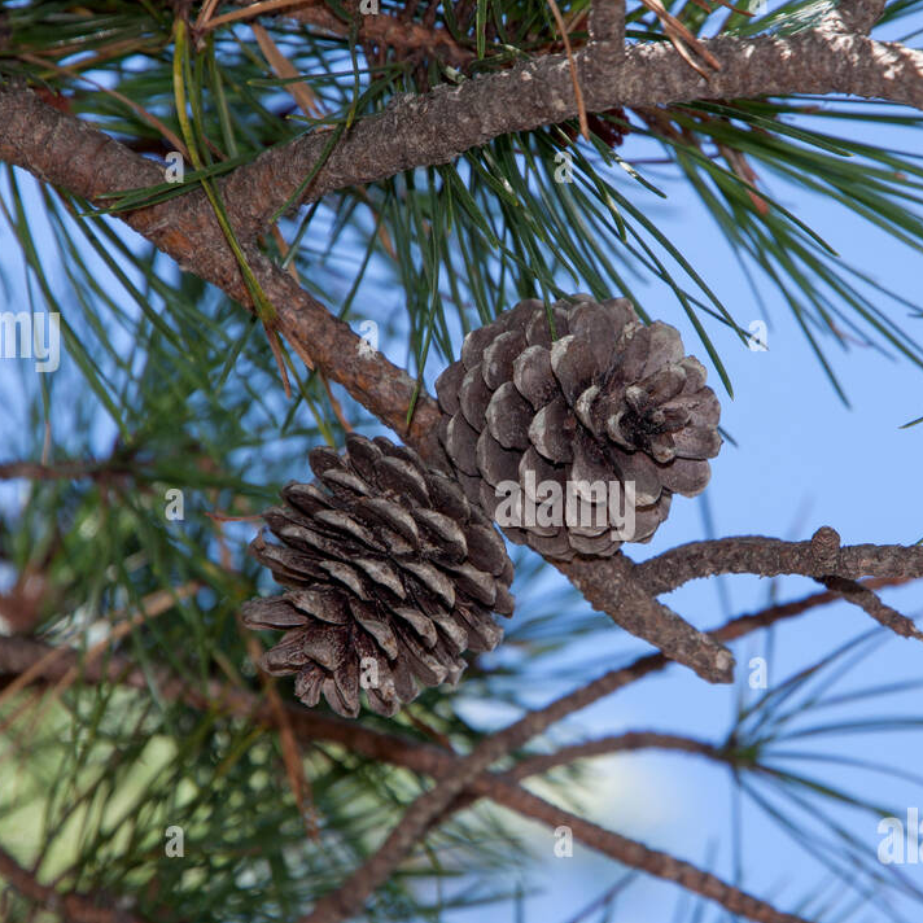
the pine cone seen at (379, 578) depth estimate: 13.6 in.
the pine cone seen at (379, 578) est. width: 2.2 in.
